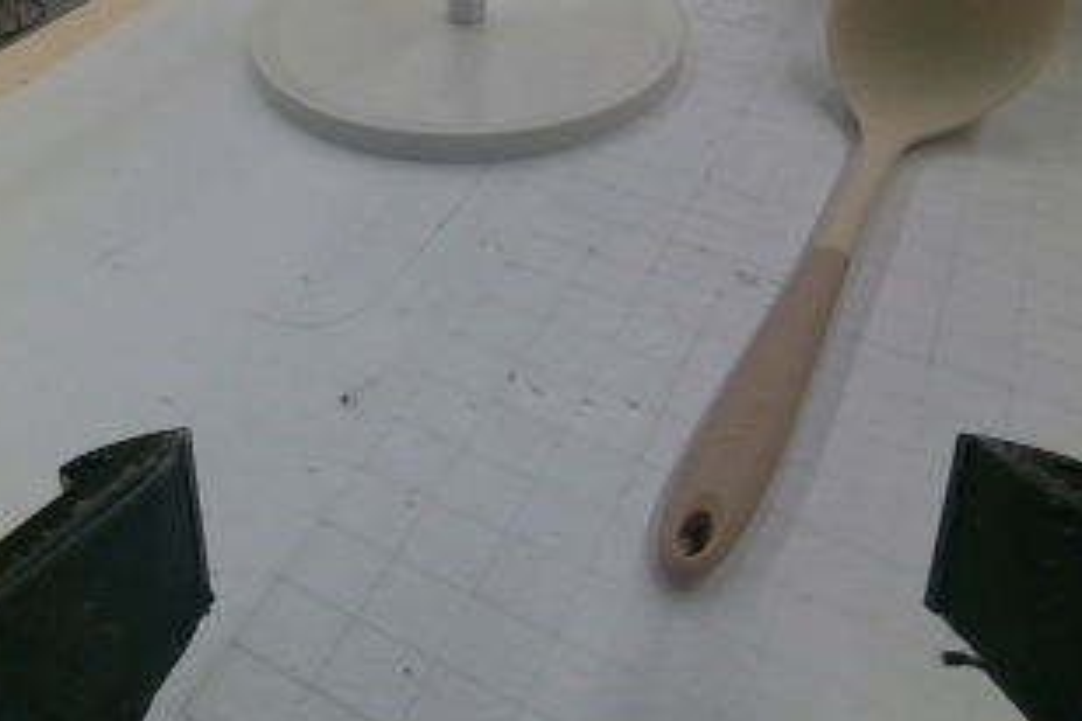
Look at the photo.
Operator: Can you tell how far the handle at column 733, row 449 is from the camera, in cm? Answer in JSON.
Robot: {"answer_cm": 20.6}
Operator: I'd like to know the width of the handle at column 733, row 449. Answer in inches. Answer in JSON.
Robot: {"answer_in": 0.8}
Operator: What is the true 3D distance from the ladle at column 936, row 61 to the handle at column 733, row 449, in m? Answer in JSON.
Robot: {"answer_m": 0.227}
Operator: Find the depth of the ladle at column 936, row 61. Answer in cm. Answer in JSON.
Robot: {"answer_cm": 31.5}
